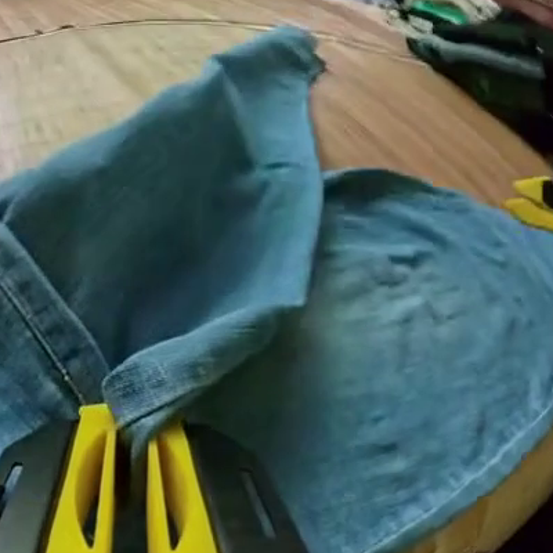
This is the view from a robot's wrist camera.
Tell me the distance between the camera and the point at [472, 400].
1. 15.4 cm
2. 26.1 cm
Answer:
2. 26.1 cm
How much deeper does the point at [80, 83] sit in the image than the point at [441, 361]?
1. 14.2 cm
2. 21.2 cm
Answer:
1. 14.2 cm
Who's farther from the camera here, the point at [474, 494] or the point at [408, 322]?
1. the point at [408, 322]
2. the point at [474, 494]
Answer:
1. the point at [408, 322]
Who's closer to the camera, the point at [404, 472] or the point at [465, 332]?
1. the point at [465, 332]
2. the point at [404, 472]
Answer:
2. the point at [404, 472]
